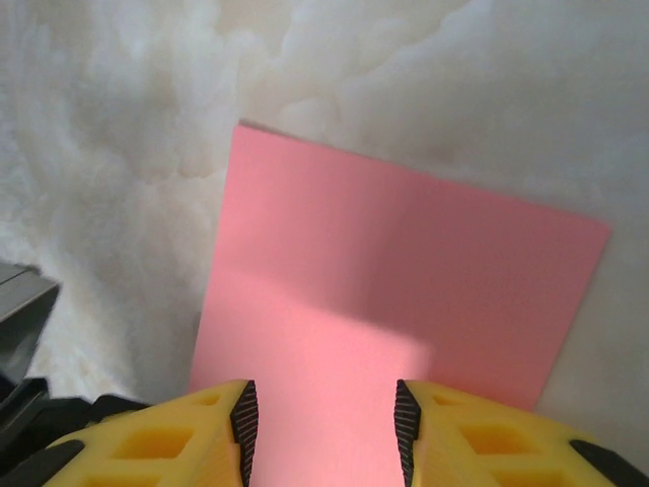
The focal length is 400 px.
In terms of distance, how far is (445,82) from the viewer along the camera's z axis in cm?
8.1

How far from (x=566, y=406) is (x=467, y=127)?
5.9 cm

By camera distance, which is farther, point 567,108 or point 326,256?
point 326,256

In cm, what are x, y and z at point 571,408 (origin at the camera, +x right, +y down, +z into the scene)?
(4.9, 3.2, 7.8)

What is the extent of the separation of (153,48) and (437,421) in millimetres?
146

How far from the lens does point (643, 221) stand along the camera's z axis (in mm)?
66

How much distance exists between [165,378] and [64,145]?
128 mm

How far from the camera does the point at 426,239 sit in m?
0.091

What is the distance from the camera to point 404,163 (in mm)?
90

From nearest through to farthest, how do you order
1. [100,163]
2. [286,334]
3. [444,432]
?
[444,432], [286,334], [100,163]

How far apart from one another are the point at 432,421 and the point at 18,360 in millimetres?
127

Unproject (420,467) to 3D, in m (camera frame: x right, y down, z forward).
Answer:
(0.019, 0.043, 0.078)

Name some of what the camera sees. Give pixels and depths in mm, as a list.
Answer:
- sheet (406, 274): 95 mm
- pale mottled desk (121, 151): 167 mm

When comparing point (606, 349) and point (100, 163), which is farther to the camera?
point (100, 163)

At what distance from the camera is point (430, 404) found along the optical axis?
76 mm

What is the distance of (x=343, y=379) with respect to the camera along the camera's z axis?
0.376 ft

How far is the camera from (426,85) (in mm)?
84

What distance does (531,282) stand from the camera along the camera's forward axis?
79 millimetres
